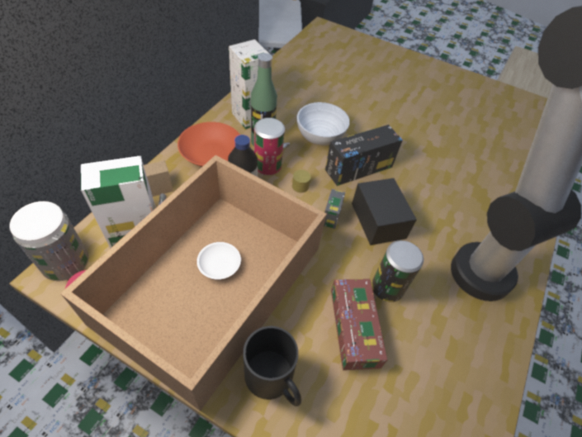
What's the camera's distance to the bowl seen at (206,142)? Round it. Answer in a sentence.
That's 103 centimeters.

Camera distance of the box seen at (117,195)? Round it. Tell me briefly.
Depth: 71 centimeters.

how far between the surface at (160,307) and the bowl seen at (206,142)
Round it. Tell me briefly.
45 centimeters or so.

